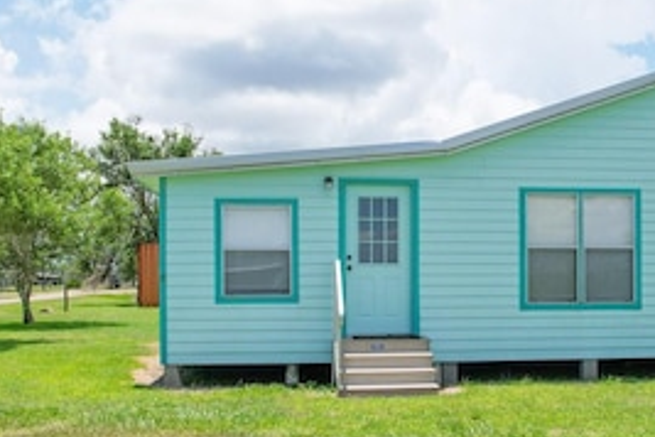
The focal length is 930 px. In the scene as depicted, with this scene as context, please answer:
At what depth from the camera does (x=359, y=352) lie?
420 inches

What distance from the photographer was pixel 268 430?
766 centimetres

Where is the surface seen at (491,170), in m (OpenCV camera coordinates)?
(2.04, -0.59, 11.32)

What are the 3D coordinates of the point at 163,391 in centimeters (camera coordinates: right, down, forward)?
(-186, 200, 1091)

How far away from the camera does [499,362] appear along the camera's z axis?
453 inches

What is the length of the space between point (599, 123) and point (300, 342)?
4.59 m

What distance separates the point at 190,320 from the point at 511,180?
4.25 metres

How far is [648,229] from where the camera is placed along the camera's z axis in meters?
11.3

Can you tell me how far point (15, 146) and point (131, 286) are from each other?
4356 cm

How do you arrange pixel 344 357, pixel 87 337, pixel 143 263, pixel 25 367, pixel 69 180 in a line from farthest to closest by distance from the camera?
pixel 143 263 > pixel 69 180 > pixel 87 337 > pixel 25 367 > pixel 344 357

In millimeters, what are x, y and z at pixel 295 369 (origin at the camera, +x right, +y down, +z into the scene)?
(-366, 1840, 11314)

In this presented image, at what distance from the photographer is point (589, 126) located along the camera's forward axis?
11.3 metres

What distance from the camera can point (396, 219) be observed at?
11.4 meters

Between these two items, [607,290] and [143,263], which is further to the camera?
[143,263]

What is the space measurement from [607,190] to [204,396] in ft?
18.0

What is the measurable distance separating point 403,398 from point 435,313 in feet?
5.88

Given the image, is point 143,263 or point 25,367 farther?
point 143,263

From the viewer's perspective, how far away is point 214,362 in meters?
11.3

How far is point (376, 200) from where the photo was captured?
11.4m

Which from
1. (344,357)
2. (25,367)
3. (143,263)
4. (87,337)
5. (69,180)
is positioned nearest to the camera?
(344,357)

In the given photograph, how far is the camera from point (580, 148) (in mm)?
11340

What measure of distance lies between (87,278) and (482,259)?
52.5 meters
